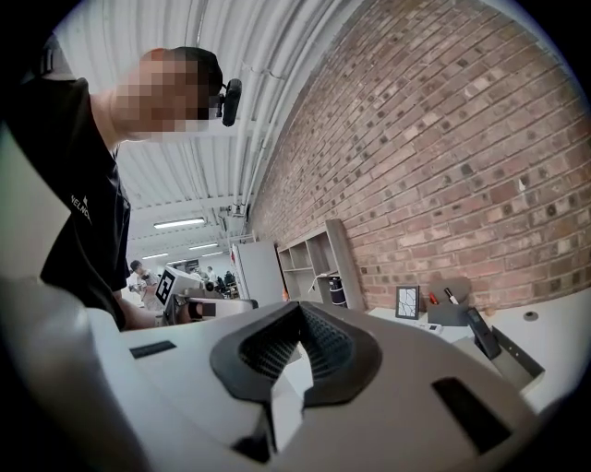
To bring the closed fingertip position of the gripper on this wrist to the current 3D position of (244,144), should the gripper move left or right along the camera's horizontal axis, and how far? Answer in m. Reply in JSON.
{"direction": "left", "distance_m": 0.611}

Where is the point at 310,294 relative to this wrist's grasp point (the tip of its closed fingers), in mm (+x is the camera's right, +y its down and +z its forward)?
(133, 532, 1198)

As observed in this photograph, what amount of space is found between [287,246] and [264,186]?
1299 mm

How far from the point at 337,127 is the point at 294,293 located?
155.5 cm

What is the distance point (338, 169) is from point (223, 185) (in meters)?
2.631

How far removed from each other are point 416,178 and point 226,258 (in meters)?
5.120

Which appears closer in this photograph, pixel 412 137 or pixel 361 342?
pixel 361 342

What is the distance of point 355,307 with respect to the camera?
2.434 feet

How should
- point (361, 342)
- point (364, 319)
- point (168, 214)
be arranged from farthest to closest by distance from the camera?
1. point (168, 214)
2. point (364, 319)
3. point (361, 342)

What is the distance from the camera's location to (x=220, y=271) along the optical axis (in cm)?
428.9

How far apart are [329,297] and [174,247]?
5.294 metres

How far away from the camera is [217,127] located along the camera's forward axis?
1247mm

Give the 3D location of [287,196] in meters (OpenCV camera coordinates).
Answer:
(-0.111, -0.415, 1.485)

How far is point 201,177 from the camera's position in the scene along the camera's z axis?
2131mm

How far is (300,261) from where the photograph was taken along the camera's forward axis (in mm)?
1260

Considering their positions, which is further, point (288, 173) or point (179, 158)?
point (179, 158)

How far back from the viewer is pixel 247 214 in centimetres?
372.6

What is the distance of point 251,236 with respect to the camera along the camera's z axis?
3.182m

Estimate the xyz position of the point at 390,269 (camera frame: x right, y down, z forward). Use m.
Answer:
(0.459, 0.173, 0.614)

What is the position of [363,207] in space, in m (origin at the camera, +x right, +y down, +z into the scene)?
(0.351, -0.146, 0.705)

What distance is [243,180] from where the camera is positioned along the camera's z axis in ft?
7.346

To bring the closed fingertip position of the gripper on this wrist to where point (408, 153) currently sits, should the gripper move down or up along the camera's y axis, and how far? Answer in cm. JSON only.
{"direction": "up", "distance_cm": 39.1}

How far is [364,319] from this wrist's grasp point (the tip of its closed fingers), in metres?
0.059

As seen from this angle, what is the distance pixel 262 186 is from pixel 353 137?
72.28 inches

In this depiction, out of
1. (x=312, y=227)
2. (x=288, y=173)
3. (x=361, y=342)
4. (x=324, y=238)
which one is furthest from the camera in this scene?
(x=288, y=173)

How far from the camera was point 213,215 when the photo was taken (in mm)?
3552

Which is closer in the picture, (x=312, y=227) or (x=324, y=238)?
(x=324, y=238)
